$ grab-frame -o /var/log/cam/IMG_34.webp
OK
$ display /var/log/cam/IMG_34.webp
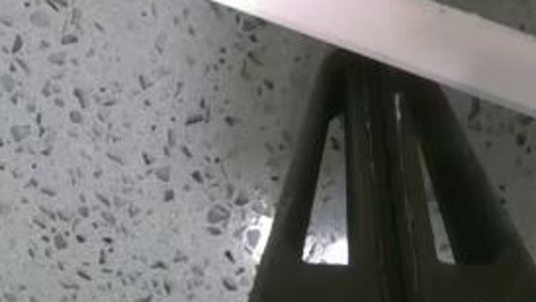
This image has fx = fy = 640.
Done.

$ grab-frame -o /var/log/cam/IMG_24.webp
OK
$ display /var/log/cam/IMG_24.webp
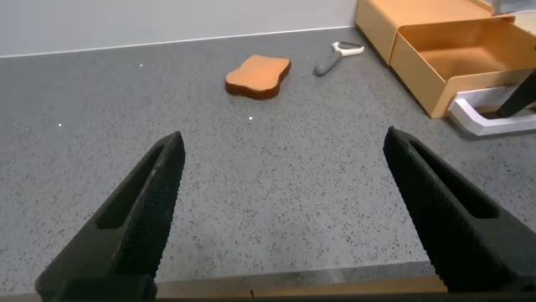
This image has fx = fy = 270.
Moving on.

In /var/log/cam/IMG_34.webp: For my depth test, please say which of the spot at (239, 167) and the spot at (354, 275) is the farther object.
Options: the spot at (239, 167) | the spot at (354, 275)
the spot at (239, 167)

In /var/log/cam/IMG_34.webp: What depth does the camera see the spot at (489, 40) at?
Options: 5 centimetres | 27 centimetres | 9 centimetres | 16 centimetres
9 centimetres

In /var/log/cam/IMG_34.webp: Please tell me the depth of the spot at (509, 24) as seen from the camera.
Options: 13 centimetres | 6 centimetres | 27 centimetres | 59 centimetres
13 centimetres

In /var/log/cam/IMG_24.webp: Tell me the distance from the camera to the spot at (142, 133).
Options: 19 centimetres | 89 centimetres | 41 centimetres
41 centimetres

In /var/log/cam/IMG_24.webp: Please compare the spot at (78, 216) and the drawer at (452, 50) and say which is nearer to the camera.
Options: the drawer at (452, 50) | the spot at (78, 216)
the spot at (78, 216)

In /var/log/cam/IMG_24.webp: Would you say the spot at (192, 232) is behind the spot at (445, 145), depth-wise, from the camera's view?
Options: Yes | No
No

